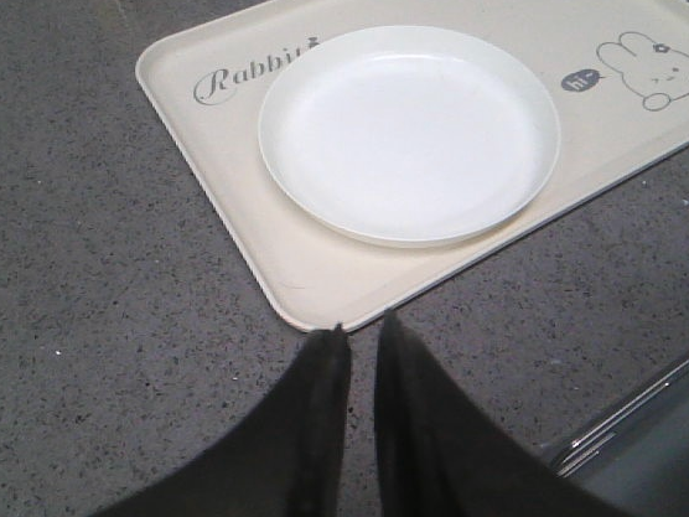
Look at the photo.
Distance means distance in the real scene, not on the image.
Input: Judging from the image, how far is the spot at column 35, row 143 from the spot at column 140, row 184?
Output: 8.3 cm.
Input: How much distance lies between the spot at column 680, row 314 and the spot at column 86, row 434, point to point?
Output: 29.9 cm.
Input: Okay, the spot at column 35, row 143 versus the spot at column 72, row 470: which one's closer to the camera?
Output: The spot at column 72, row 470.
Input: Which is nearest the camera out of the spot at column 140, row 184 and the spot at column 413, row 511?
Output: The spot at column 413, row 511.
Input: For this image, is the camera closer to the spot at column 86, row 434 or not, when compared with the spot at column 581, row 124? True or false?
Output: True.
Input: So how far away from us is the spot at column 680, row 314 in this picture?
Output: 31.3 cm.
